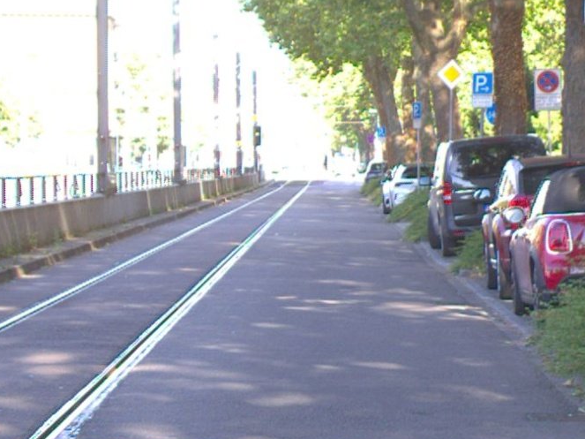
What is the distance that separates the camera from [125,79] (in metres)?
62.7

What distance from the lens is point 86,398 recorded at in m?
18.5

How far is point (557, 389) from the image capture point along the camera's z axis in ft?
65.3

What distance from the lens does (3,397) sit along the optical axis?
18234mm

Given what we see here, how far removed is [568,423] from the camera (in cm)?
1723

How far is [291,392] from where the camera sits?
1926 cm

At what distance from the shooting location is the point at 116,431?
16.0 metres
